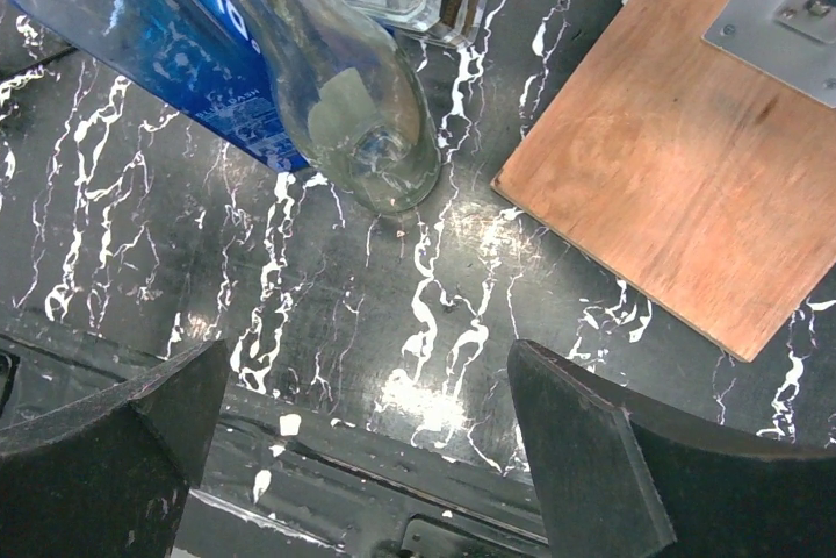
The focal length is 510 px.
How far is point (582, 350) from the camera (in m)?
0.381
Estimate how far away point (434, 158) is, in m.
0.372
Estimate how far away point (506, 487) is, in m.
0.390
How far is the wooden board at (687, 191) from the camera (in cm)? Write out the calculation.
Real size ≈ 16.9 cm
Opposite edges: (627, 278), (767, 77)
Size in pixels = √((767 - 627)² + (278 - 77)²) = 245 px
Distance from the camera = focal length × real size / size in pixels = 510 × 16.9 / 245 = 35.2 cm
